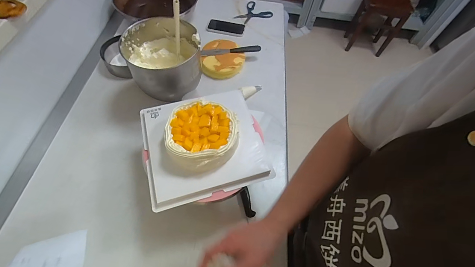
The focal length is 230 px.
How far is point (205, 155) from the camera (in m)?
0.523
